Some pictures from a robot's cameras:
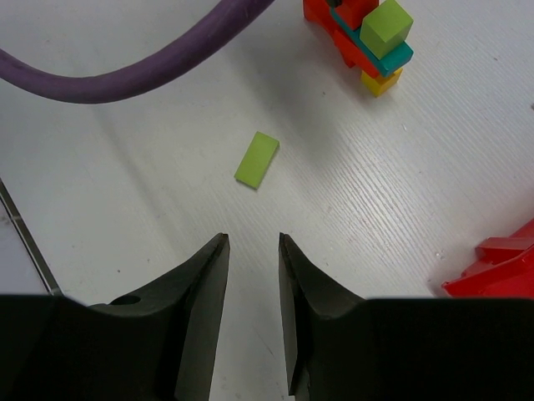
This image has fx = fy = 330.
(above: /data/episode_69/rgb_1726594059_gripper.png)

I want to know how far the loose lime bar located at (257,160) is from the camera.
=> About 31.5 cm.
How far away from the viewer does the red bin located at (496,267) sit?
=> That's 22.4 cm.
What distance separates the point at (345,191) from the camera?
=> It's about 30.8 cm away.
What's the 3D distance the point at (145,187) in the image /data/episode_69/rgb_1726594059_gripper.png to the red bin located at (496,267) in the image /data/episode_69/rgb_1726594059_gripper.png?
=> I get 31.6 cm.
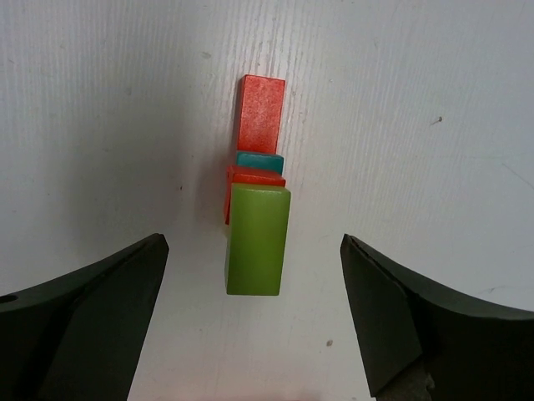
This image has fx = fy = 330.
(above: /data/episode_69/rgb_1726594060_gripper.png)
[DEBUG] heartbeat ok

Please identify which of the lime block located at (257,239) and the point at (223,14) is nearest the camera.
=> The lime block located at (257,239) is in front.
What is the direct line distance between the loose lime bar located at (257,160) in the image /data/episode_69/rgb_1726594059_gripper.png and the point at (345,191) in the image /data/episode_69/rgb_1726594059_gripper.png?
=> 8.9 cm or so.
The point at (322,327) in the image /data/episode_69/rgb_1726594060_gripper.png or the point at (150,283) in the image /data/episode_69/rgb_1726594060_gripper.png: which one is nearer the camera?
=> That would be the point at (150,283) in the image /data/episode_69/rgb_1726594060_gripper.png.
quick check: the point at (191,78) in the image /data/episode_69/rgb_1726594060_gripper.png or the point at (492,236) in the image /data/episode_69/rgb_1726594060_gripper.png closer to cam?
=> Going with the point at (191,78) in the image /data/episode_69/rgb_1726594060_gripper.png.
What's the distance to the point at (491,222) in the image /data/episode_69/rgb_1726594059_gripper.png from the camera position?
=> Depth: 28.6 cm.
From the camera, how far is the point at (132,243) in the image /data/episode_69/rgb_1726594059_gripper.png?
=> It's 33.7 cm away.
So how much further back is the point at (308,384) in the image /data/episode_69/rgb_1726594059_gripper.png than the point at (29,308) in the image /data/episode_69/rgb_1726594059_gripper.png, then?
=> 4.1 cm.
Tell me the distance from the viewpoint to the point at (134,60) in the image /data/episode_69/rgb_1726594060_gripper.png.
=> 20.3 cm from the camera.
